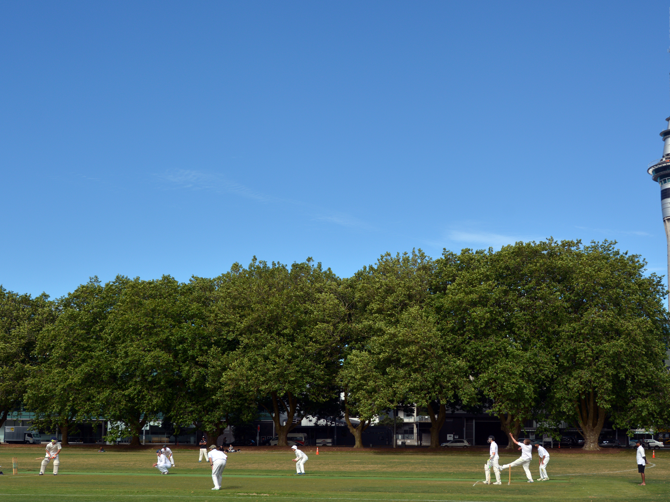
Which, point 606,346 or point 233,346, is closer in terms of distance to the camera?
point 606,346

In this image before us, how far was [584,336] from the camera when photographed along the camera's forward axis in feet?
194

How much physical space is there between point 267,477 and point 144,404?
122ft

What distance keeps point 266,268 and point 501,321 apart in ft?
88.8

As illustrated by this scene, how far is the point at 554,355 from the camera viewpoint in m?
60.9

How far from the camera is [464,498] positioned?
23095mm

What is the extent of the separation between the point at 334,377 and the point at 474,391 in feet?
51.0

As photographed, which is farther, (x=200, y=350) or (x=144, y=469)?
(x=200, y=350)

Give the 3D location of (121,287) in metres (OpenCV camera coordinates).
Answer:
(-24.08, 4.15, 77.85)

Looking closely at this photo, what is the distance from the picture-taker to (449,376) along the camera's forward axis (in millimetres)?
59146

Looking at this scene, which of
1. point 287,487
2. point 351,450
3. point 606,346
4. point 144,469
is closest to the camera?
point 287,487

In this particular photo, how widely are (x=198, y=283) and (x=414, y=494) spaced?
5544cm

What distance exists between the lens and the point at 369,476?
34852 millimetres

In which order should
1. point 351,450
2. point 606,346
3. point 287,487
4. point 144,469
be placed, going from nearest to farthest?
1. point 287,487
2. point 144,469
3. point 606,346
4. point 351,450

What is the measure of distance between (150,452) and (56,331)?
709 inches

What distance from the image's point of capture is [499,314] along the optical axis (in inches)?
2433

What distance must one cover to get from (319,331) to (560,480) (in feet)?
121

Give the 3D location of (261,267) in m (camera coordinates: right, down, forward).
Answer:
(-8.09, 1.82, 75.87)

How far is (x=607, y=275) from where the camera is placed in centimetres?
5964

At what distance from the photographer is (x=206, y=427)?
68999 mm

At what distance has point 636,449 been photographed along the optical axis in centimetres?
3444

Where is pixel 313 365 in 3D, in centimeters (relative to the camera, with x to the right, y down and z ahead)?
(-204, 1105, 6616)

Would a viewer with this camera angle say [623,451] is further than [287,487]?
Yes
